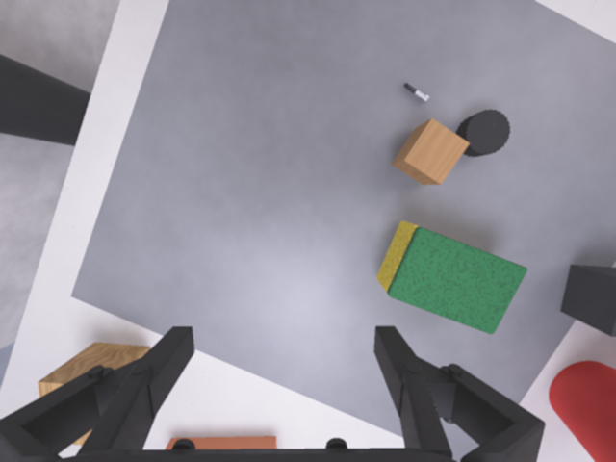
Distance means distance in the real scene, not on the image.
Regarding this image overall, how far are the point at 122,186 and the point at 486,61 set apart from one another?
1.017 feet

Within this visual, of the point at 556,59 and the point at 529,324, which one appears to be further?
the point at 529,324

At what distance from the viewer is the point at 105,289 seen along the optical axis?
0.785 ft

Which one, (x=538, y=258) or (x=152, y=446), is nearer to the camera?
(x=538, y=258)

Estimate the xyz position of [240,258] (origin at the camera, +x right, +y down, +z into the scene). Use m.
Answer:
(-0.060, 0.024, 0.232)

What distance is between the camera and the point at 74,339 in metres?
0.25

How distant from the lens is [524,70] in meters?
0.20

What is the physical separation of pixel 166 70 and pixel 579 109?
32.8 cm

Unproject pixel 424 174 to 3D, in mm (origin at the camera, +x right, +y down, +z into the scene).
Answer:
(84, -40, 190)

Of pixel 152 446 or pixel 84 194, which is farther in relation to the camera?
pixel 152 446

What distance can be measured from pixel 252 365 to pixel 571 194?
0.31 metres

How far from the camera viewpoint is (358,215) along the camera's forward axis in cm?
22.5

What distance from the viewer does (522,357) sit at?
0.24m

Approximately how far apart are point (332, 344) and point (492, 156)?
210 mm

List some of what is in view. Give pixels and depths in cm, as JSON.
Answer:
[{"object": "sponge", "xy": [449, 277], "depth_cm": 19.0}, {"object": "block", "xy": [430, 153], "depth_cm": 18.6}, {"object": "cap", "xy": [484, 133], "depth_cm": 19.8}, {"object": "bolt", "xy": [417, 92], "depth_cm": 20.4}]

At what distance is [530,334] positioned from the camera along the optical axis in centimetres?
23.9

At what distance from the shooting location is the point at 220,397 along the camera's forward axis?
0.26 metres

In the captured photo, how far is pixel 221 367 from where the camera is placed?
9.83 inches
